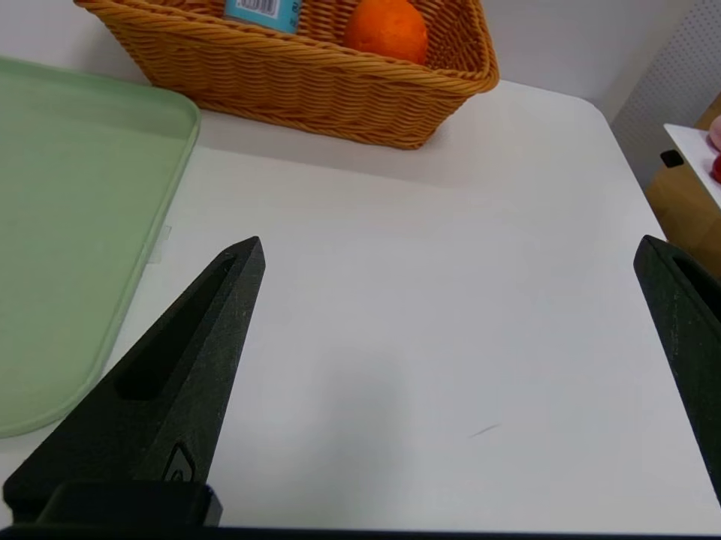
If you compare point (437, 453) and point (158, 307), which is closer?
point (437, 453)

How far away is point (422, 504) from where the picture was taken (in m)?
0.236

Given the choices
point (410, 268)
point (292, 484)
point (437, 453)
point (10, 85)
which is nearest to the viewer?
point (292, 484)

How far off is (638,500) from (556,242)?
200 mm

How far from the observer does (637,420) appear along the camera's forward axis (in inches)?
11.32

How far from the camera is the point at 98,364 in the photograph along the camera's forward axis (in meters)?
0.253

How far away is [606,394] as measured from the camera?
0.297 m

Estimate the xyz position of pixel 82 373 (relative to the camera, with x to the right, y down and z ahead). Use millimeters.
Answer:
(-135, 51, 251)

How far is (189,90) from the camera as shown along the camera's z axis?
39.4 centimetres

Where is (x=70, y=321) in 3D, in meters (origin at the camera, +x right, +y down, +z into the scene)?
(-0.150, 0.027, 0.268)

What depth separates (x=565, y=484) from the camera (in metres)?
0.254

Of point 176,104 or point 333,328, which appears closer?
point 333,328

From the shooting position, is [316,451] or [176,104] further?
[176,104]

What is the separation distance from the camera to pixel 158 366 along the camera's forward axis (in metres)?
0.091

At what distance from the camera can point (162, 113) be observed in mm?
389

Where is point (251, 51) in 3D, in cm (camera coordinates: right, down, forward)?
(-7.1, -14.5, 33.2)

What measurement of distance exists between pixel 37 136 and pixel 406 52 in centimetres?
27.3

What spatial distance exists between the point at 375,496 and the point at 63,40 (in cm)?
44.4

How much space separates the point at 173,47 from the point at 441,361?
27.8 centimetres

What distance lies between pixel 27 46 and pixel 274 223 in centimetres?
26.6

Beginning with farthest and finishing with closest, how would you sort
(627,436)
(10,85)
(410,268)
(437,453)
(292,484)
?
(10,85) → (410,268) → (627,436) → (437,453) → (292,484)

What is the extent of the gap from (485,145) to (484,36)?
0.099 metres

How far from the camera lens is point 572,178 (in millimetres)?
450
